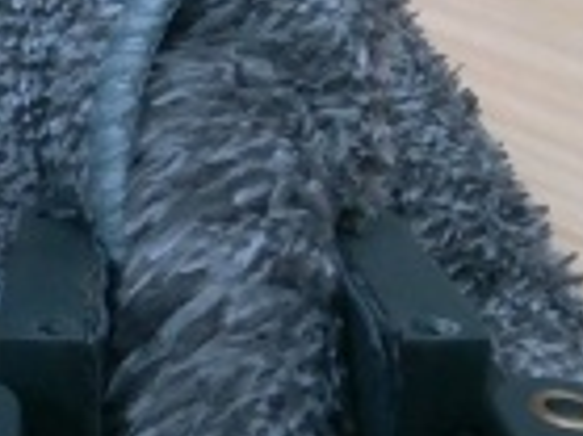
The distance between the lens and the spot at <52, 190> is 0.100 metres.
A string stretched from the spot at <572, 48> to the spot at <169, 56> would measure 0.240 metres.
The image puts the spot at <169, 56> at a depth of 0.106 metres.
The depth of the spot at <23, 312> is 0.078 metres.
